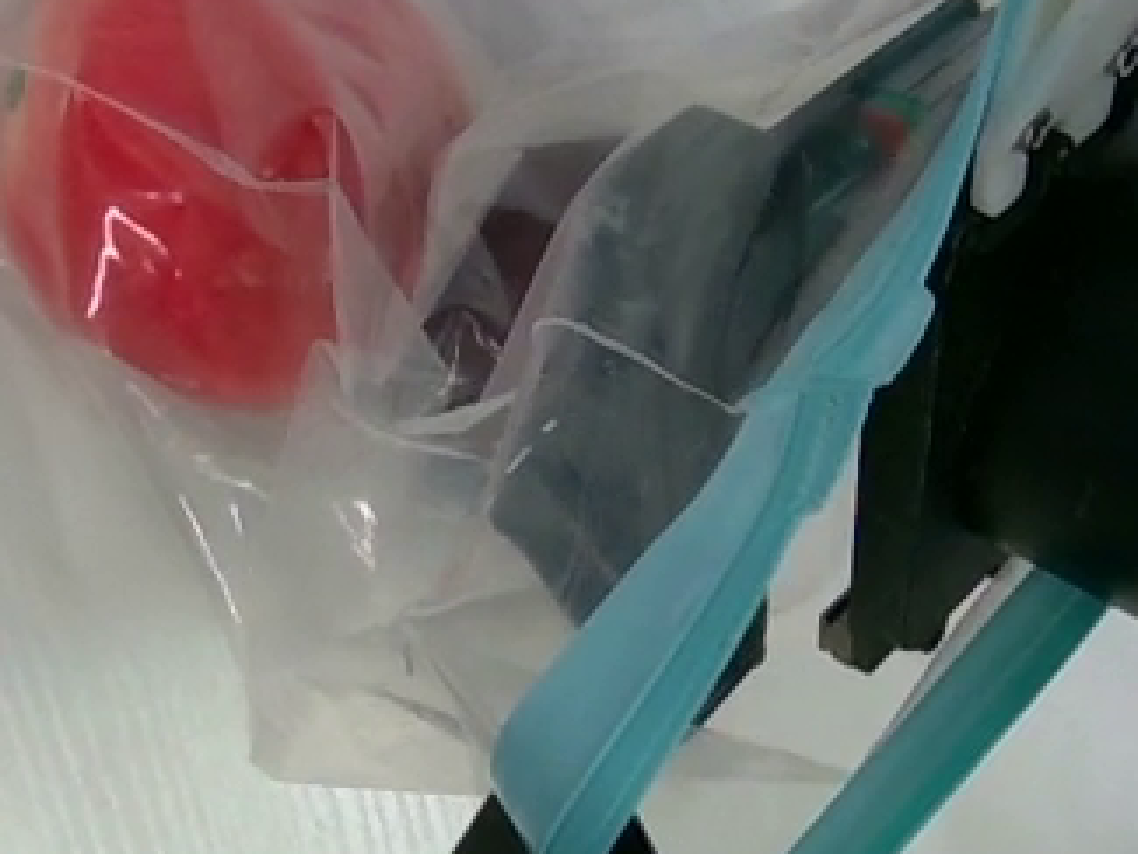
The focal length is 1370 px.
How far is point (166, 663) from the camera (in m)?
0.283
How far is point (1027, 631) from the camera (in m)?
0.214
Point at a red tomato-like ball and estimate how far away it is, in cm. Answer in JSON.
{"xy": [232, 82], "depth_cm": 25.4}
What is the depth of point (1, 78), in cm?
25.4
